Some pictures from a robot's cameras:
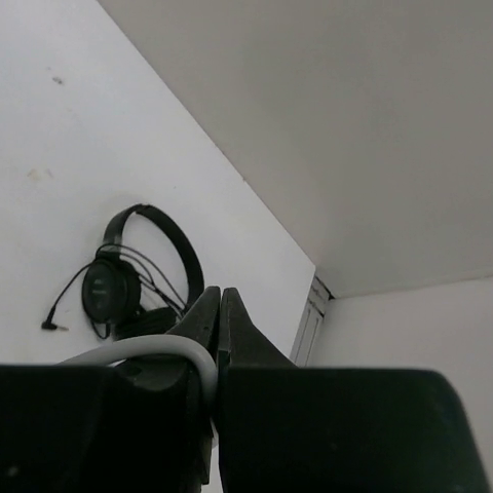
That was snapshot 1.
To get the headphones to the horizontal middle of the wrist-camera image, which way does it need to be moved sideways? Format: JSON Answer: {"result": "right"}
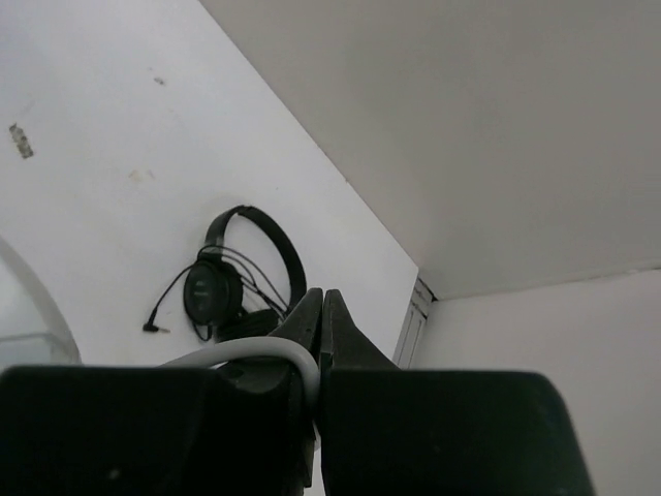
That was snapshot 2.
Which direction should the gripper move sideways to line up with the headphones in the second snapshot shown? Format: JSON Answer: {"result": "left"}
